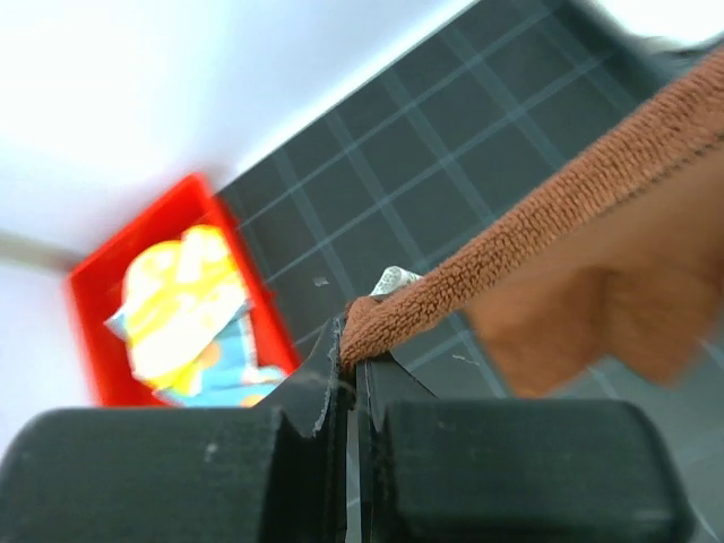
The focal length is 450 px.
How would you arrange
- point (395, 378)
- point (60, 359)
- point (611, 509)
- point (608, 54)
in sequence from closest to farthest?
point (611, 509) → point (395, 378) → point (608, 54) → point (60, 359)

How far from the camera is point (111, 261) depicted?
722 millimetres

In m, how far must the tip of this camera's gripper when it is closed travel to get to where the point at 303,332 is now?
0.491

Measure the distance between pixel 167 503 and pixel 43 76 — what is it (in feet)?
2.014

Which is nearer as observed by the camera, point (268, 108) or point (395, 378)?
point (395, 378)

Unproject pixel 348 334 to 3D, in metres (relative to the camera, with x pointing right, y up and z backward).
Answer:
(-0.004, -0.016, -0.121)

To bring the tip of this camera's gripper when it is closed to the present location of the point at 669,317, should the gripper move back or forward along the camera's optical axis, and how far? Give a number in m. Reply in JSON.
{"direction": "forward", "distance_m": 0.305}

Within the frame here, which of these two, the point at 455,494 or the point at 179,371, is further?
the point at 179,371

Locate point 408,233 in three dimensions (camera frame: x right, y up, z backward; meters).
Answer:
(0.063, 0.055, -0.608)

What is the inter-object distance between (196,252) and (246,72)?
26.9cm

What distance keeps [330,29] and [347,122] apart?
13.1cm

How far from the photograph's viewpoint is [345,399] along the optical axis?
0.086m

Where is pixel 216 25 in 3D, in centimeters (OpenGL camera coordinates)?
(-17.5, 29.8, -52.7)

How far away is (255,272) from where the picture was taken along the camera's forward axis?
669 mm

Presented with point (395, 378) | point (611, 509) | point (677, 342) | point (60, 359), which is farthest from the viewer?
point (60, 359)

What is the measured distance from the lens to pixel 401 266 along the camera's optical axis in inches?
23.62

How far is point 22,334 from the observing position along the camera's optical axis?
596 millimetres

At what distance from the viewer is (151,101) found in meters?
0.568

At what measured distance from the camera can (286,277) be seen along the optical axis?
0.660m

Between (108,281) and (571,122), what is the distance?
0.750 meters

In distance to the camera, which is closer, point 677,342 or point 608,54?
point 677,342

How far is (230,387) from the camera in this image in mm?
616

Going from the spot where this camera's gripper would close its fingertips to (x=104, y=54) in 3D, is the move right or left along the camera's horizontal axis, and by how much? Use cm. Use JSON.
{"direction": "left", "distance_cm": 28.8}

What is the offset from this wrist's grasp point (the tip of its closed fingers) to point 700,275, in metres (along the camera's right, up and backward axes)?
(0.339, 0.017, -0.288)

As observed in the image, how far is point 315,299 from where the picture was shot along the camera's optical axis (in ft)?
2.082

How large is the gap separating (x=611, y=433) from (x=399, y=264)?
570 mm

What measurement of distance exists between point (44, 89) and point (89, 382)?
0.399m
